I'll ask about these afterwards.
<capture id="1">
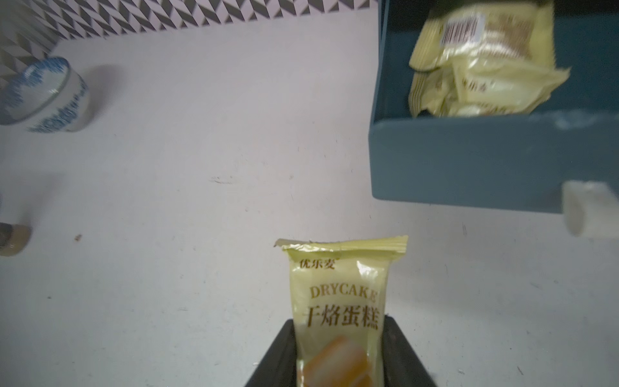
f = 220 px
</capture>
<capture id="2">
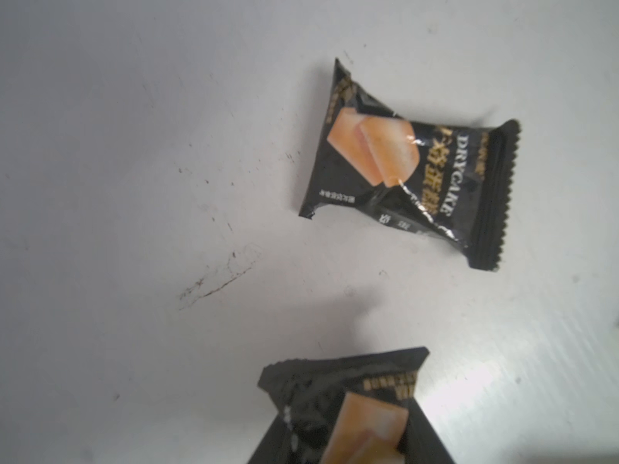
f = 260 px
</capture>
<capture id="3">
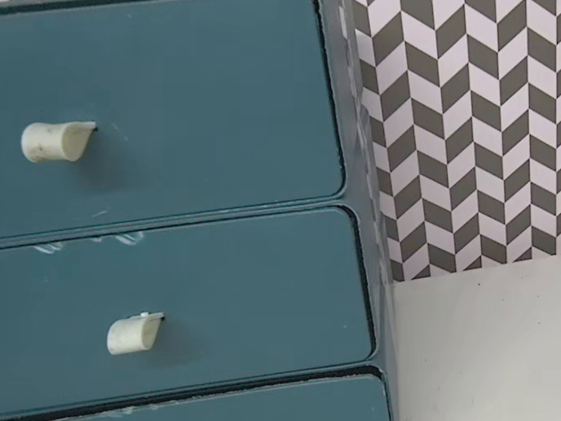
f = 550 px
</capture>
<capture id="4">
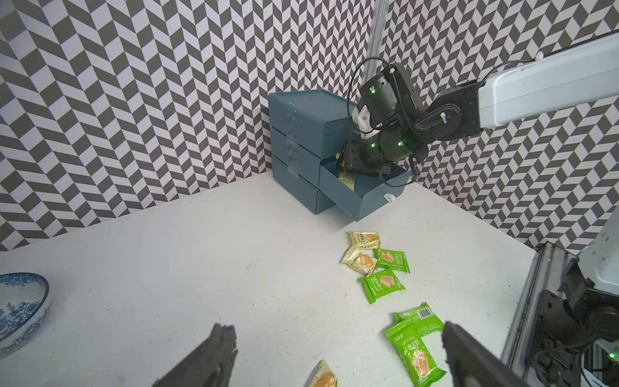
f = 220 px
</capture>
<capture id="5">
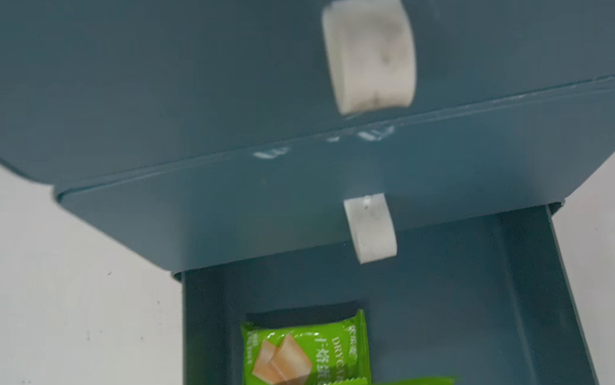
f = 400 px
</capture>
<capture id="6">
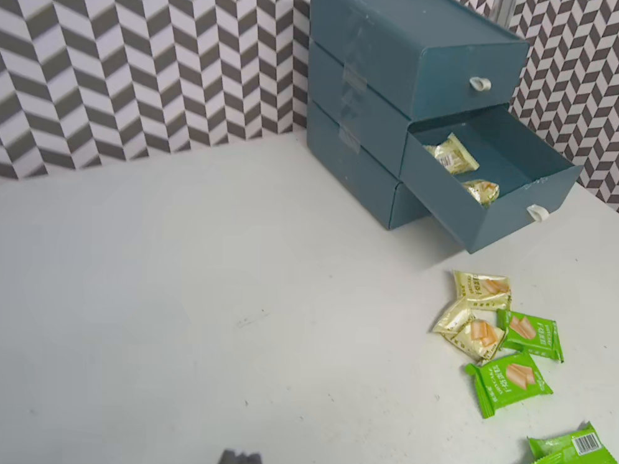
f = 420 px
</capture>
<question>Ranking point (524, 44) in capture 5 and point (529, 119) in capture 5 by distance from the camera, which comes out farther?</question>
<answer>point (529, 119) in capture 5</answer>
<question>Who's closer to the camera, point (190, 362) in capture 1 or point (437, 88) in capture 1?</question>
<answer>point (437, 88) in capture 1</answer>
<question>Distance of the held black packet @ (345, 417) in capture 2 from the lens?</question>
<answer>2.6 in</answer>
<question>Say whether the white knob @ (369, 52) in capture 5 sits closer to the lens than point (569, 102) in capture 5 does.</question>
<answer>yes</answer>
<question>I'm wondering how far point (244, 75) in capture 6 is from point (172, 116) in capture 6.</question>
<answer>4.1 in</answer>
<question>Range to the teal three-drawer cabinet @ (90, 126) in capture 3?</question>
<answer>8.3 in</answer>
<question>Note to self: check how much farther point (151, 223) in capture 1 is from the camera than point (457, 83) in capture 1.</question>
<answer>4.9 in</answer>
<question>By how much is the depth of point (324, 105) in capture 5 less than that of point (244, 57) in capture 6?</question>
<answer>19.7 in</answer>
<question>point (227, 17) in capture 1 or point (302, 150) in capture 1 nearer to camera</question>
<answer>point (302, 150) in capture 1</answer>
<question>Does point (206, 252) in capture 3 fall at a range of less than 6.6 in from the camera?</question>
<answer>no</answer>
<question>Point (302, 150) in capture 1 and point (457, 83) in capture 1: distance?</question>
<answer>6.6 in</answer>
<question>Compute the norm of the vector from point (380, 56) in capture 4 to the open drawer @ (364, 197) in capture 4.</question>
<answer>24.5 in</answer>
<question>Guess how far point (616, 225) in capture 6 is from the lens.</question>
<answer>22.9 in</answer>
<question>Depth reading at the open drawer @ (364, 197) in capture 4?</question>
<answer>17.6 in</answer>
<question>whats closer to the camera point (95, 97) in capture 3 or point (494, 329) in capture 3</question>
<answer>point (95, 97) in capture 3</answer>
